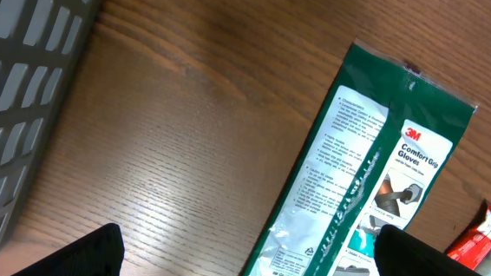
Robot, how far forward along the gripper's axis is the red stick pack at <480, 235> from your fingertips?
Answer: 142 millimeters.
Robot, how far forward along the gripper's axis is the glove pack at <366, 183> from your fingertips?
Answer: 143 millimeters.
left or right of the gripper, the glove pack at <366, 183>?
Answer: Right.
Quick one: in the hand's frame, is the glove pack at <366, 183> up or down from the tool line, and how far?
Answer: Down by 76 millimeters.
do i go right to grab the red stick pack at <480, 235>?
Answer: Yes.
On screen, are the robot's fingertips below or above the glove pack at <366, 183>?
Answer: Below.
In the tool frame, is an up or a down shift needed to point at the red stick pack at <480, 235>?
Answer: Down.
